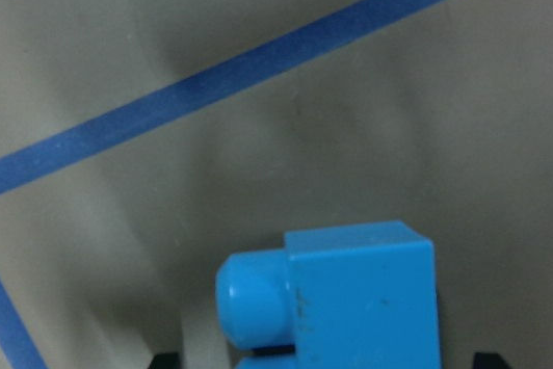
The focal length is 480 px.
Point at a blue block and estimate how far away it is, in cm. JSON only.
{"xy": [346, 295], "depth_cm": 12.3}
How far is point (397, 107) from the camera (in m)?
0.15
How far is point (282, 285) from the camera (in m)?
0.13
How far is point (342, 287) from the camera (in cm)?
12.3
